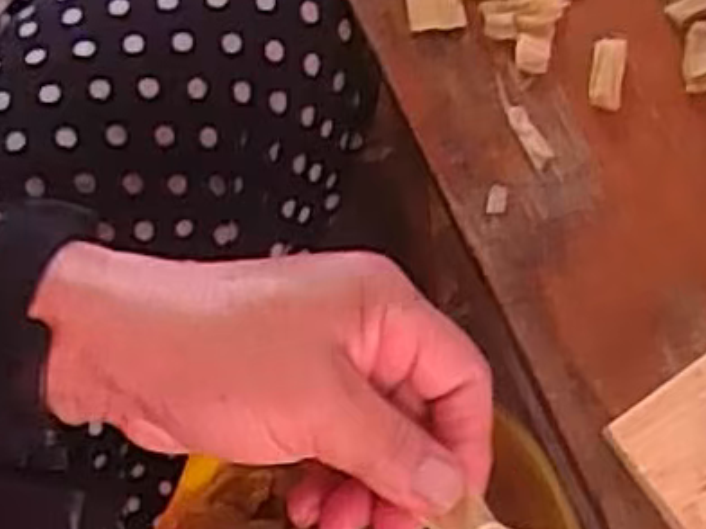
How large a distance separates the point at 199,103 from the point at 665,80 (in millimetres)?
170

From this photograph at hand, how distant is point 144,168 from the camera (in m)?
0.42

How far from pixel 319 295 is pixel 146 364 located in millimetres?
50

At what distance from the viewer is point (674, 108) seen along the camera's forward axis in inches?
16.54

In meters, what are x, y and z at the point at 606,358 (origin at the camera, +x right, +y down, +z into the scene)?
(0.087, 0.032, 0.392)

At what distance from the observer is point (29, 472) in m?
0.34

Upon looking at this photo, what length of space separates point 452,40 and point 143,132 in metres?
0.12

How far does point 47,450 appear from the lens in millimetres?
341

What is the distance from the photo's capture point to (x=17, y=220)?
1.078ft

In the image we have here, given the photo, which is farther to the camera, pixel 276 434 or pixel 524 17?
pixel 524 17

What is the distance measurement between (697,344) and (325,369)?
0.14 meters

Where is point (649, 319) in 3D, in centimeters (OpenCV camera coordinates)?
(10.2, 1.9, 39.5)

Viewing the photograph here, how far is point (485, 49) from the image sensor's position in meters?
0.43

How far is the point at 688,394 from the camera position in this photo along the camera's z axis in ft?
1.22

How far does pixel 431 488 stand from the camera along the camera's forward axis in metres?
0.33

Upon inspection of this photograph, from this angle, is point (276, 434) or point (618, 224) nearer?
point (276, 434)

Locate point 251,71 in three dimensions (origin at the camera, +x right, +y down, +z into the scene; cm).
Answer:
(-3.7, -7.1, 43.3)

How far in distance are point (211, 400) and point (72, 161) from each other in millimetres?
140

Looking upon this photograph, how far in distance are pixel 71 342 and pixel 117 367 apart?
0.047ft

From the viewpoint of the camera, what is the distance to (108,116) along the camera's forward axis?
1.371ft
